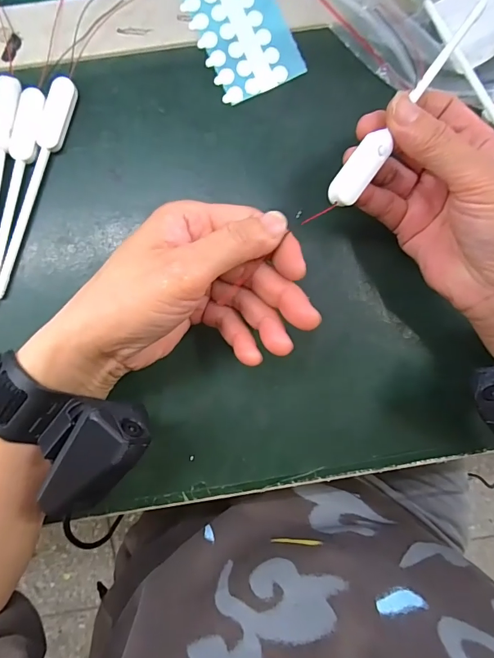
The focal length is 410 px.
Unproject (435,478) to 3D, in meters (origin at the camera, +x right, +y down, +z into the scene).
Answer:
(0.208, 0.166, 0.458)

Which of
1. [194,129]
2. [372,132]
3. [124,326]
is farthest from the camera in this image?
[194,129]

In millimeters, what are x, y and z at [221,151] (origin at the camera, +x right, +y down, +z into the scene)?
(-17, -119, 274)

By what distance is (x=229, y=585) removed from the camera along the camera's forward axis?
25.6 centimetres

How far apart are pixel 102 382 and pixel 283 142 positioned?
193 millimetres

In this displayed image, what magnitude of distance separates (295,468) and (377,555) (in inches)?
3.16

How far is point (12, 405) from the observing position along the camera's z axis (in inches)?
7.80

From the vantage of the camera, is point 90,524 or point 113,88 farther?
point 90,524

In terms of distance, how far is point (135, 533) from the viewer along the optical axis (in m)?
0.436

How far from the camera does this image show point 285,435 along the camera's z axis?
0.277 metres

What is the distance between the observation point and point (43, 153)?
0.264 m

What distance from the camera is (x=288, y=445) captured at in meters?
0.277

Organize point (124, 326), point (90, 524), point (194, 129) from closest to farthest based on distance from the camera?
point (124, 326) < point (194, 129) < point (90, 524)

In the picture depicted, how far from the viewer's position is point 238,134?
0.275m

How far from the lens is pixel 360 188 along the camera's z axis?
214mm

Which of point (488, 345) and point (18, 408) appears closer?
point (18, 408)

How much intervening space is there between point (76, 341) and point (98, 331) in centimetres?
1.2

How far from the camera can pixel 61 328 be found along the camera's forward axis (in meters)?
0.197

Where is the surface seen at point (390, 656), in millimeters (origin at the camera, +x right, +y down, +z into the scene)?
(74, 170, 216)

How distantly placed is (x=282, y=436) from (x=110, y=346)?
0.135 metres

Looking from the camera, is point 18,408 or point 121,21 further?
point 121,21

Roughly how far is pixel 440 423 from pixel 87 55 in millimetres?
340

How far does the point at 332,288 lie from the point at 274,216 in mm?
88
